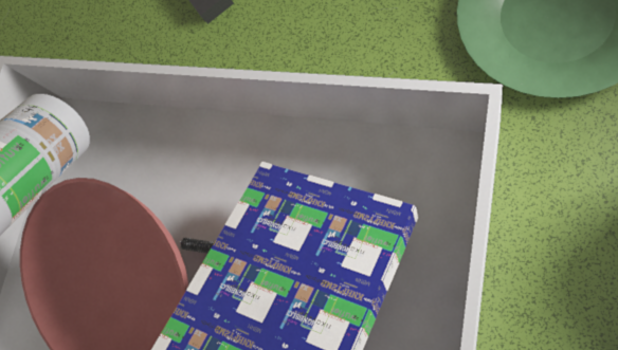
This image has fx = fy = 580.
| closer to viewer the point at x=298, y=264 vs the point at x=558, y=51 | point at x=298, y=264 |
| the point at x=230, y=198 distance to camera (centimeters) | 47.0 |
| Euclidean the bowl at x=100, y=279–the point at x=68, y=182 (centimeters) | 9.4 |
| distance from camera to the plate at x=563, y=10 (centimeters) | 43.2 |
